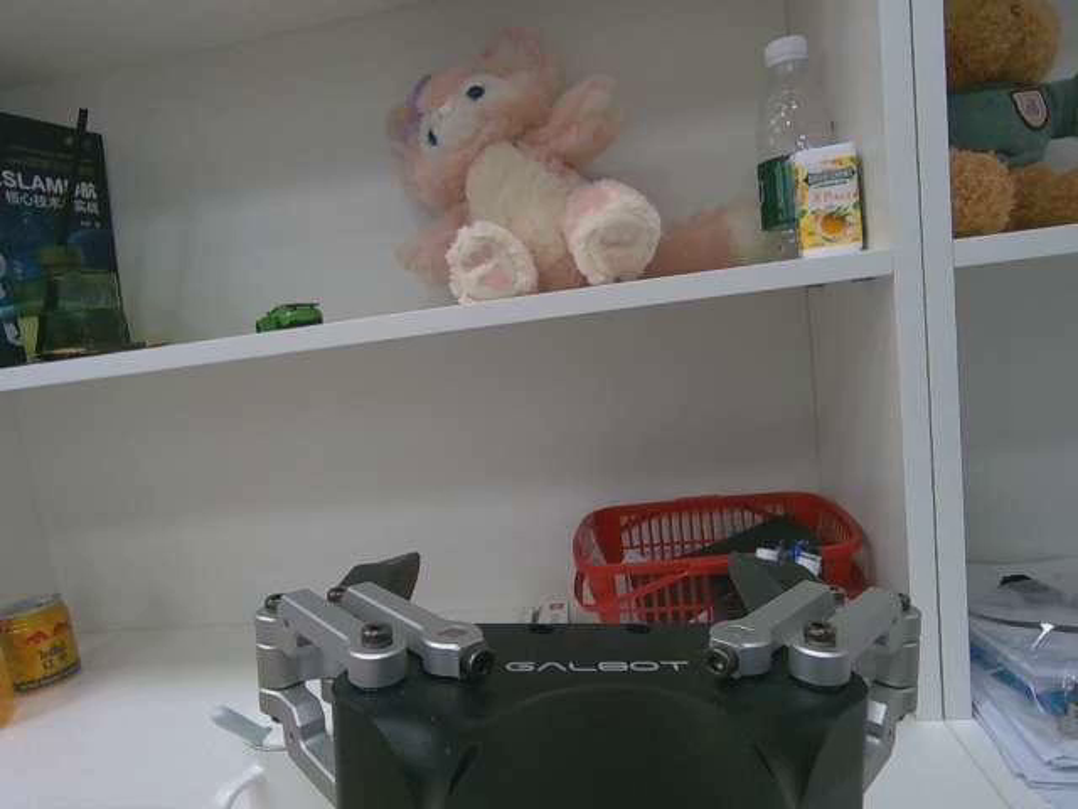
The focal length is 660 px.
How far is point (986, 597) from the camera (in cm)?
58.1
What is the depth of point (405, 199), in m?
0.72
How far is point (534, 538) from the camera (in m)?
0.76
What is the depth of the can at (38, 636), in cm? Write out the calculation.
Actual span ≈ 9.4 cm
Endpoints: (27, 600), (52, 682)
Span in pixels = sqrt((52 - 27)^2 + (682 - 600)^2) = 86 px
Depth = focal length * actual span / span in pixels = 660 * 9.4 / 86 = 72.1 cm
